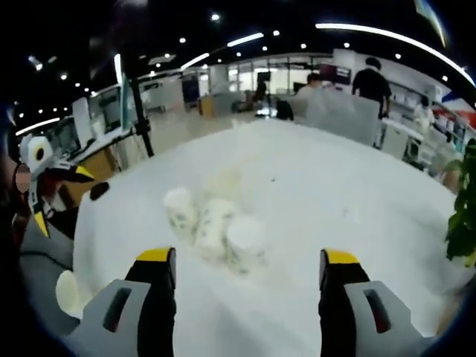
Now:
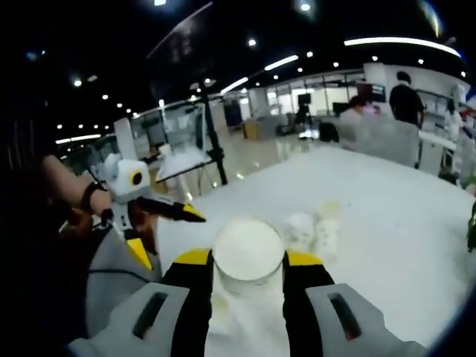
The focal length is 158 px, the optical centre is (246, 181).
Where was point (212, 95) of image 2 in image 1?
[172, 71]
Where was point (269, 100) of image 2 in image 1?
[230, 77]
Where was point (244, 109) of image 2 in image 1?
[202, 85]
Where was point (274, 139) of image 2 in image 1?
[229, 116]
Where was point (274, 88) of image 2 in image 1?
[236, 66]
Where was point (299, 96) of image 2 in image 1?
[259, 73]
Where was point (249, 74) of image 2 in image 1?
[211, 50]
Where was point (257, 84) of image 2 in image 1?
[219, 60]
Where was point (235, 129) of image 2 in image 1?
[192, 106]
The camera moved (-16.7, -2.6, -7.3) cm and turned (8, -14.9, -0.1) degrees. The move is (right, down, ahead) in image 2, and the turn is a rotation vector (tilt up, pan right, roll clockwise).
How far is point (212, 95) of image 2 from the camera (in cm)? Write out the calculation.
In image 1: (172, 71)
Lens distortion: too large to triangulate
Estimated depth ≈ 475.2 cm
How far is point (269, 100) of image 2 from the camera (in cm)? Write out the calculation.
In image 1: (230, 77)
Lens distortion: too large to triangulate
Estimated depth ≈ 489.3 cm
